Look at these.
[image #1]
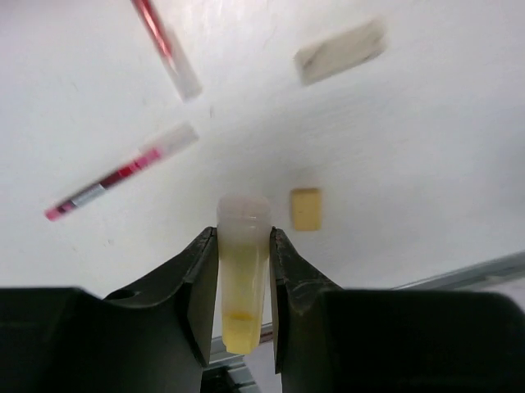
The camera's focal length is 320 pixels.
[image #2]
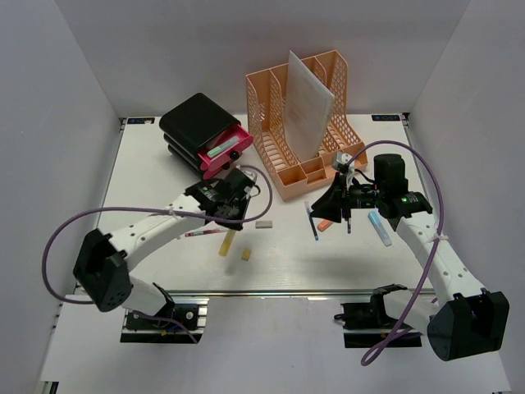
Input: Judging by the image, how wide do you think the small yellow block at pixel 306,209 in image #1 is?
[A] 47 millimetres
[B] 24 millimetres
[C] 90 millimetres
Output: [B]
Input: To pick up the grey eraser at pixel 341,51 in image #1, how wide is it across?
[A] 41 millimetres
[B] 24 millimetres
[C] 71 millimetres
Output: [B]
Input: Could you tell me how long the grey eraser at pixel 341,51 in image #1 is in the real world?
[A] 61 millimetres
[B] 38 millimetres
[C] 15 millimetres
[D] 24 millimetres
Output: [A]
